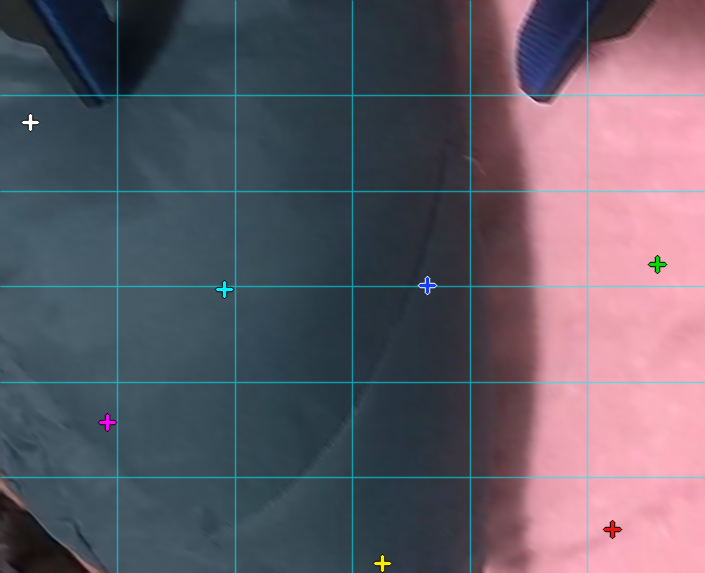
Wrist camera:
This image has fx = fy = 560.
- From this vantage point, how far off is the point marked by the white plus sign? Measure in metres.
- Estimated at 0.109 m.
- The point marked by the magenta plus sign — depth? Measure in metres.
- It's about 0.129 m away.
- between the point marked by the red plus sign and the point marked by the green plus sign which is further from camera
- the point marked by the red plus sign
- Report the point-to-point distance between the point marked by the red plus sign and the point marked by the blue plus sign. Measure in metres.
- That's roughly 0.161 m.
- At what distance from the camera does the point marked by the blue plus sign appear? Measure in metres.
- It's roughly 0.126 m from the lens.
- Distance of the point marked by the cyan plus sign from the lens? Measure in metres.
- That's 0.110 m.
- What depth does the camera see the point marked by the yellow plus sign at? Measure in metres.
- Depth: 0.144 m.
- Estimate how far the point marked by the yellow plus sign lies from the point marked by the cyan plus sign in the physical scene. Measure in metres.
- The distance is about 0.091 m.
